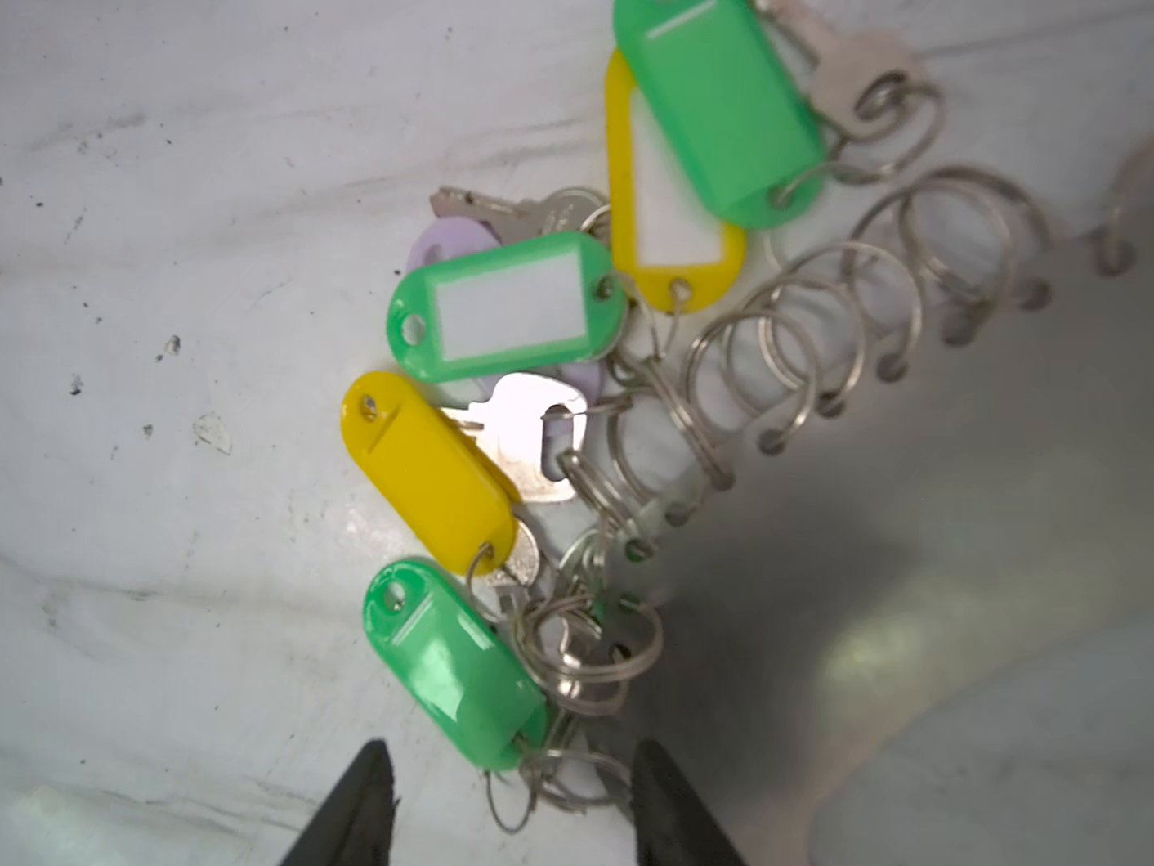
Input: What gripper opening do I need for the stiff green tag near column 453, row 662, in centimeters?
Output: 2.2 cm
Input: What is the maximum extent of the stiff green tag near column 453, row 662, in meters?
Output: 0.047 m
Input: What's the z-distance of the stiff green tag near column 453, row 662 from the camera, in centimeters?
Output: 11.4 cm
